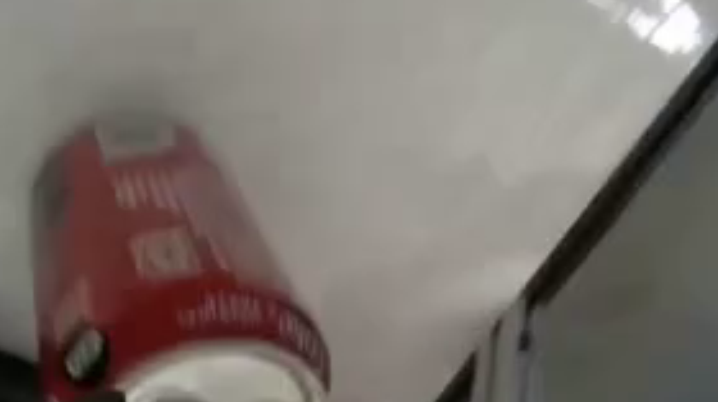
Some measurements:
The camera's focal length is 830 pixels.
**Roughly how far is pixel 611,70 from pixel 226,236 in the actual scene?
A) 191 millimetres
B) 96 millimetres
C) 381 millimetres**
A

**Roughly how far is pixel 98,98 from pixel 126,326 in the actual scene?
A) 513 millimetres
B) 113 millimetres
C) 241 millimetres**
B

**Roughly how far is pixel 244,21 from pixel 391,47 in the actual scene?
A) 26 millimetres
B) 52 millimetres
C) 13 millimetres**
B

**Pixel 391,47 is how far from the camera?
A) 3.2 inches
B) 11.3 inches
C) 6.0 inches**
B

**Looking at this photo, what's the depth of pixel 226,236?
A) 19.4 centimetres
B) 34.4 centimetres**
A

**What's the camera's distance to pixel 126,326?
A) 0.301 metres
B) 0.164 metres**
B

